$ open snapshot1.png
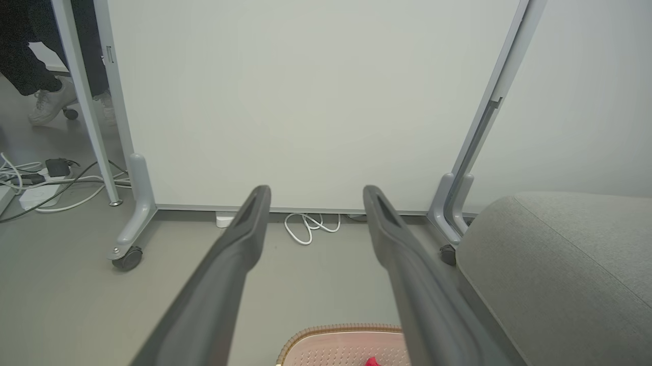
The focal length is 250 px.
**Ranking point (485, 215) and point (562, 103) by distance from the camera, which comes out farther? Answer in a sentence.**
Of point (485, 215) and point (562, 103), the more distant from the viewpoint is point (562, 103).

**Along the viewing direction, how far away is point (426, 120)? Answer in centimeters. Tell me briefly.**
Measured from the camera, point (426, 120) is 73.1 cm away.

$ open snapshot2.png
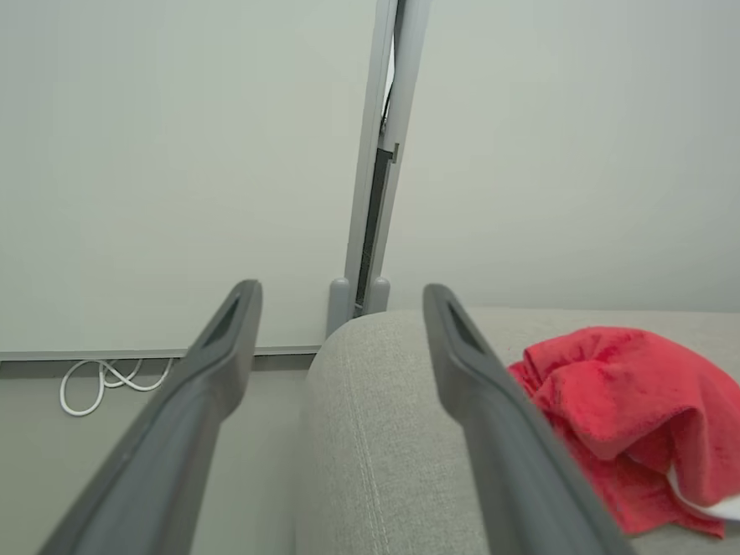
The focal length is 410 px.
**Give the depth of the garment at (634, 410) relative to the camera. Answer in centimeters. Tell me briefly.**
The garment at (634, 410) sits 23.4 cm from the camera.

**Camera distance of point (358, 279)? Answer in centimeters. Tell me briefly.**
The camera is separated from point (358, 279) by 81.0 cm.

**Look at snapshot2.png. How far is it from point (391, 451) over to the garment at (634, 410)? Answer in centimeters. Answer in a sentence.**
The distance separating point (391, 451) and the garment at (634, 410) is roughly 16.9 cm.

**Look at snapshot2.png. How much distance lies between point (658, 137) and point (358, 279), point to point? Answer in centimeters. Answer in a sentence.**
The vector from point (658, 137) to point (358, 279) has a length of 62.0 cm.

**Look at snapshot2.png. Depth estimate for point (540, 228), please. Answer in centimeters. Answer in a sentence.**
As far as I can tell, point (540, 228) is 82.9 cm from the camera.

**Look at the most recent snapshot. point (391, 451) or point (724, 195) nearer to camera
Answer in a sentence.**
Between point (391, 451) and point (724, 195), the one more in the foreground is point (391, 451).

